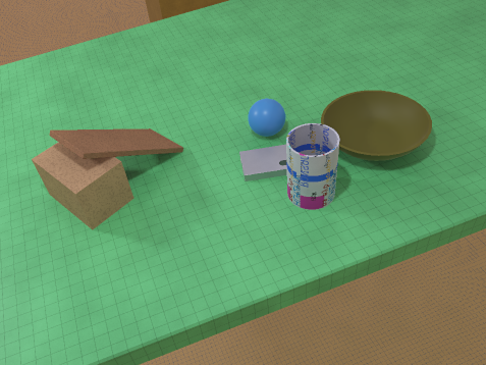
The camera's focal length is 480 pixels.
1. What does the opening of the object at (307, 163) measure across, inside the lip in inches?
1.8 inches
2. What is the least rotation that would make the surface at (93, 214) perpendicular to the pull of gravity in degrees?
90 degrees
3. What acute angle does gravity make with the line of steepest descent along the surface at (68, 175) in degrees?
90 degrees
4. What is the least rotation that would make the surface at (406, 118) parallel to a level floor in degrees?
45 degrees
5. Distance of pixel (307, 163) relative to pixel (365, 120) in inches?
6.4 inches
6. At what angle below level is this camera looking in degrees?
45 degrees
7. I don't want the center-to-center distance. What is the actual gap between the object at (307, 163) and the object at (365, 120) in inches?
1.0 inches
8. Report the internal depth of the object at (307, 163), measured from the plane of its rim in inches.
2.7 inches
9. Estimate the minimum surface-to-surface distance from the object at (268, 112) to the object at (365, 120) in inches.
1.6 inches
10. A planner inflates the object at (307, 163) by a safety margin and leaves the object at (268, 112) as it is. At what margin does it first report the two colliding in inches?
2.6 inches
